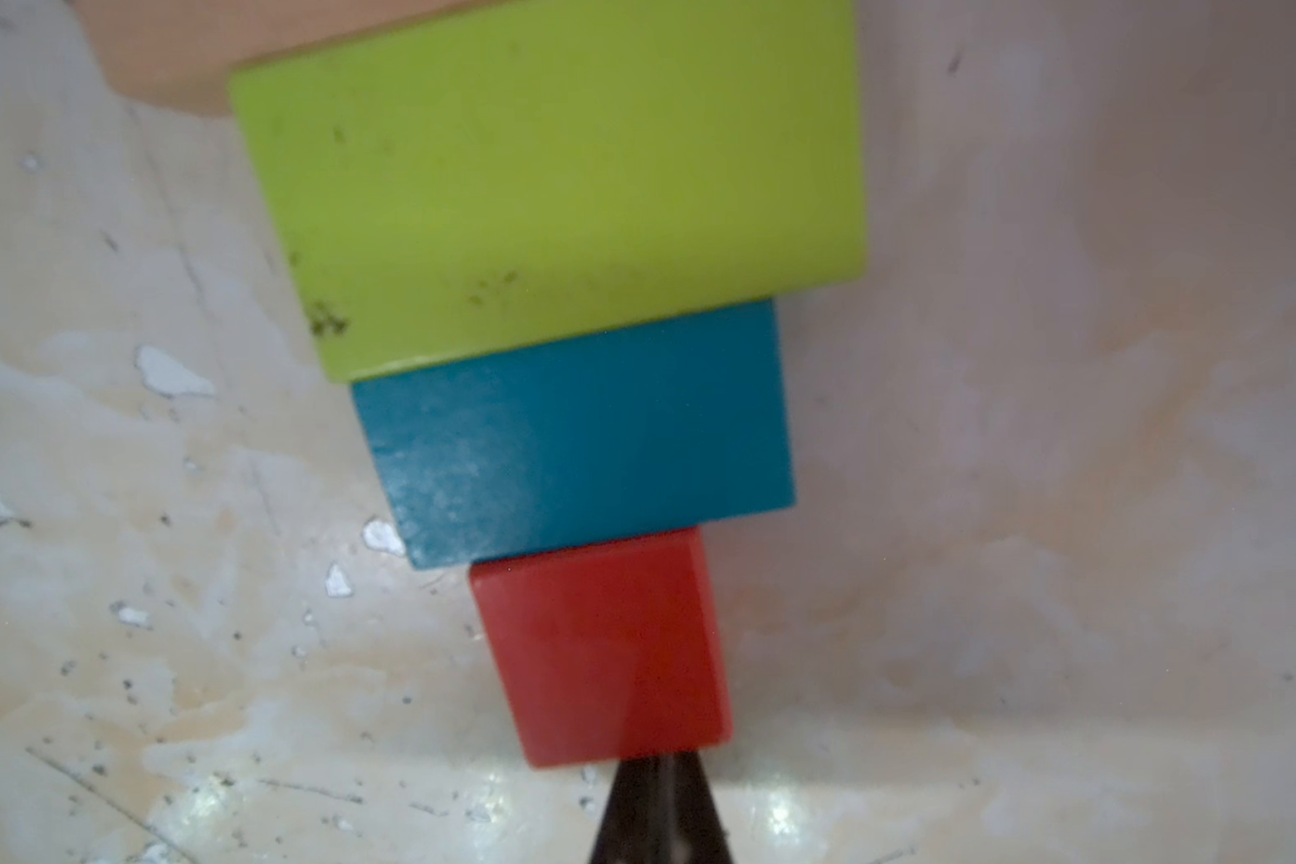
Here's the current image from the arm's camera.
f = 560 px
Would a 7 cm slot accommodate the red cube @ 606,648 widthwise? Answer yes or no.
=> yes
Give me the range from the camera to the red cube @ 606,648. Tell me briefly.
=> The distance between the lens and the red cube @ 606,648 is 7.3 cm.
